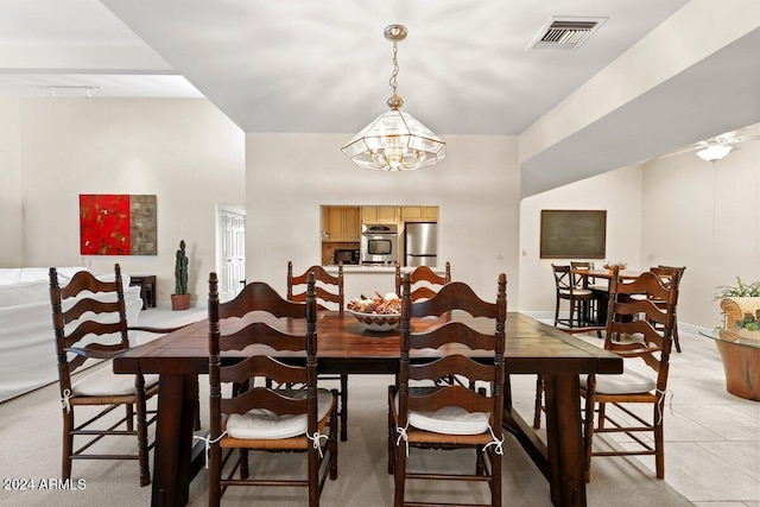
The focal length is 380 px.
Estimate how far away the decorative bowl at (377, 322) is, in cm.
210.5
